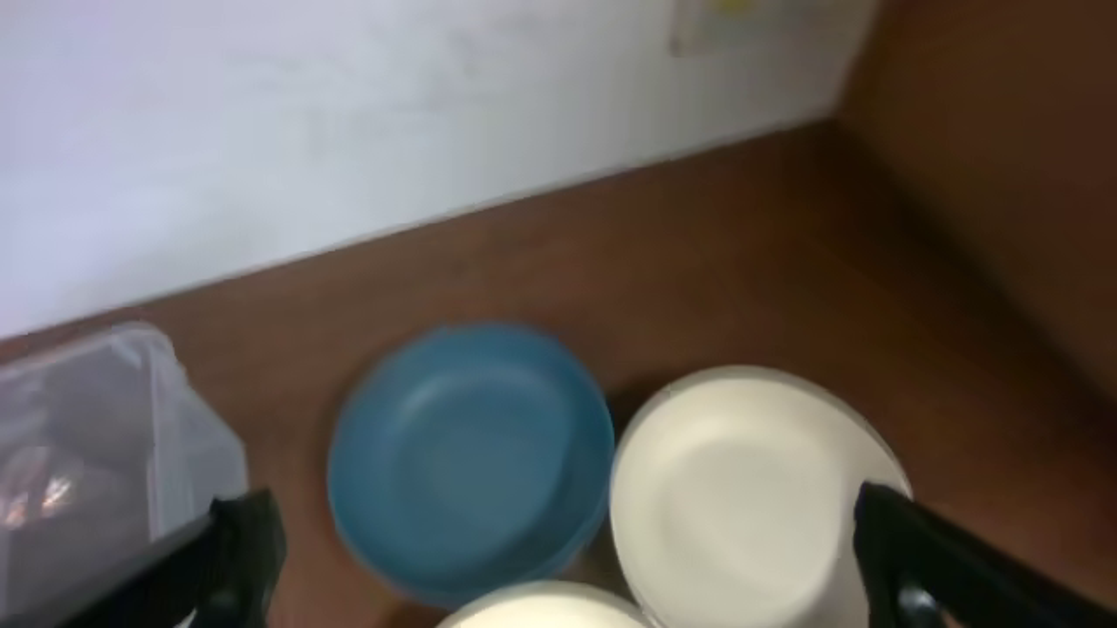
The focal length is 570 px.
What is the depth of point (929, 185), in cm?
57.5
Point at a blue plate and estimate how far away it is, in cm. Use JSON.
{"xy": [466, 456], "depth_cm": 44.6}
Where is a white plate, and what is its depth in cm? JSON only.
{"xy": [751, 498], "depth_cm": 42.1}
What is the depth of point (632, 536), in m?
0.381
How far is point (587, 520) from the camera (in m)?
0.378
